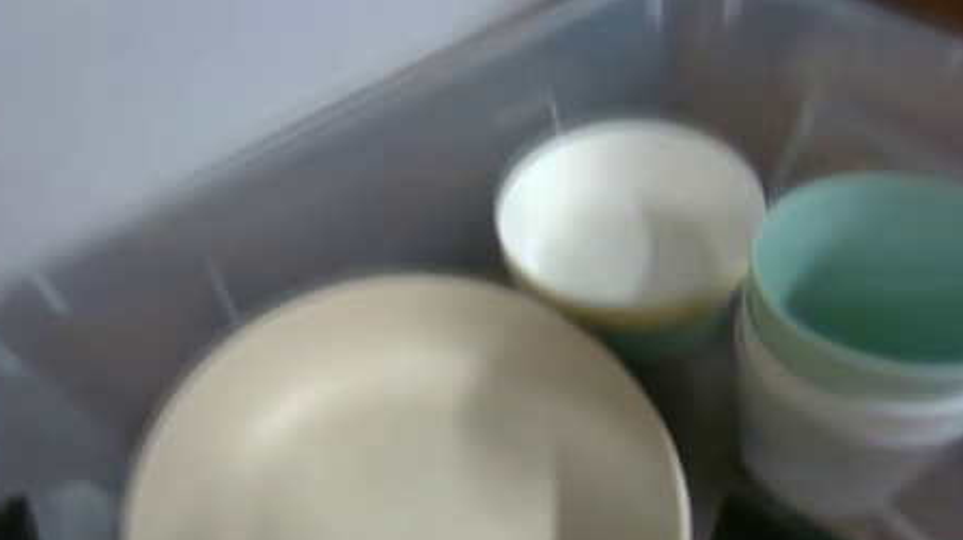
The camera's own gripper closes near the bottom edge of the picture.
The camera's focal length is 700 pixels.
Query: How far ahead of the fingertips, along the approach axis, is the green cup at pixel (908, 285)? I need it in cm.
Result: about 14.9 centimeters
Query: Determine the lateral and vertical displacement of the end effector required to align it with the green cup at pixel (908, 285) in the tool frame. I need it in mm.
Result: 184 millimeters to the right and 36 millimeters down
